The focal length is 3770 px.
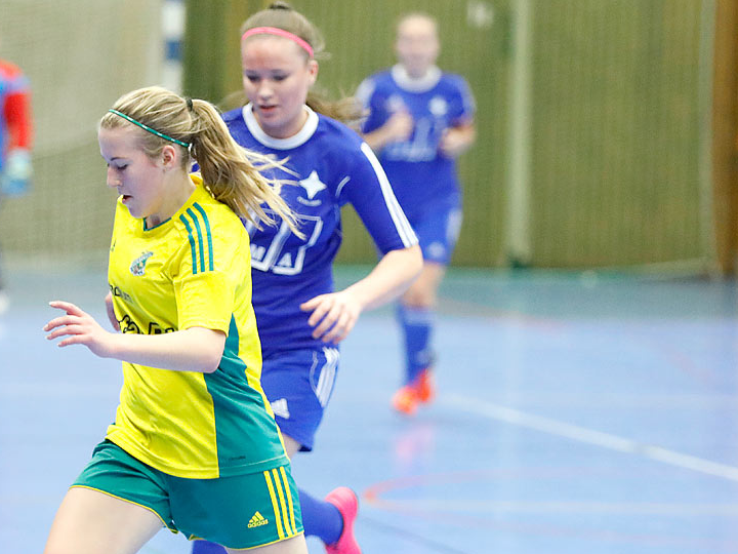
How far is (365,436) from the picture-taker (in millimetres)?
18481

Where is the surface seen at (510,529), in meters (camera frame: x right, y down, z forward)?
(0.54, 0.96, 14.26)

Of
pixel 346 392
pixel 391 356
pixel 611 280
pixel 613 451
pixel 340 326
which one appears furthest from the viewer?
pixel 611 280

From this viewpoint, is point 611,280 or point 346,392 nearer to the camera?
point 346,392

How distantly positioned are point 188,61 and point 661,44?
506 cm

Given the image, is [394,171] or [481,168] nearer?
[394,171]

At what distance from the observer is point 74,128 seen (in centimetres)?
3678

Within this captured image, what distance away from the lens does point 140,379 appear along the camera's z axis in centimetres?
753

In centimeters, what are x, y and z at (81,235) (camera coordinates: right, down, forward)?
(-285, -41, 3732)

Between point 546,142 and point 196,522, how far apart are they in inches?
1286

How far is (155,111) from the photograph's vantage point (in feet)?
23.9

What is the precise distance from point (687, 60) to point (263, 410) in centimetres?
3299

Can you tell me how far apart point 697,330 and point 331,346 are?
1978 centimetres

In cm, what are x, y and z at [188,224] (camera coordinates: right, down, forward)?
(-35, -10, 734)

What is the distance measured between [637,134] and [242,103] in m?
30.2

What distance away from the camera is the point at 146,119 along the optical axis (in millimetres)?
7245

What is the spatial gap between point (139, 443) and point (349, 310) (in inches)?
40.9

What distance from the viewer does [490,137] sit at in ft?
131

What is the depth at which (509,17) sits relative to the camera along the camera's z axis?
39.7 m

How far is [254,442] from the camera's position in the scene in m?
7.47

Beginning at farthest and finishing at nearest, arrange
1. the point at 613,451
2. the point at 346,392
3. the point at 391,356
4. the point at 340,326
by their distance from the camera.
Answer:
the point at 391,356 > the point at 346,392 > the point at 613,451 > the point at 340,326

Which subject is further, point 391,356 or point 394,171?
point 391,356

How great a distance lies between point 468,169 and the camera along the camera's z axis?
40124 mm
